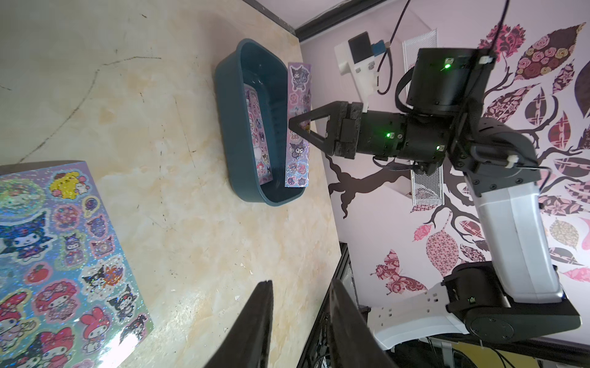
[request] Is the gripper going to be short of the top purple sticker sheet located at (76, 321) even after moving 5.8 centimeters in the direction it points? Write 1 for yes and 0 for no.
[reply] 0
[request] To aim at the top purple sticker sheet located at (76, 321), where should the TCP go, across and up or down? Report lengths in cm. Reply in plain English.
[reply] 17.7 centimeters left and 8.4 centimeters down to line up with the top purple sticker sheet located at (76, 321).
